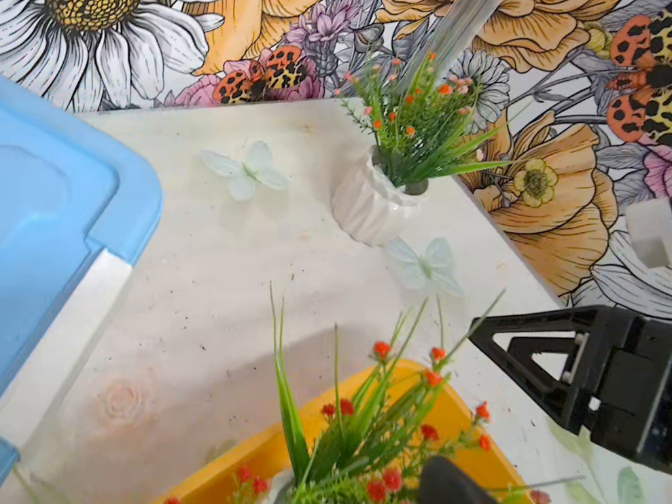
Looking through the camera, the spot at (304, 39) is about 64.4 cm away.
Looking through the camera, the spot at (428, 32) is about 78.9 cm away.
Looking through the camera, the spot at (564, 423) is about 30.4 cm away.
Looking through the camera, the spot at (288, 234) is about 54.3 cm away.
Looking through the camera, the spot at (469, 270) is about 67.3 cm away.
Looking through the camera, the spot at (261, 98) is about 68.9 cm away.
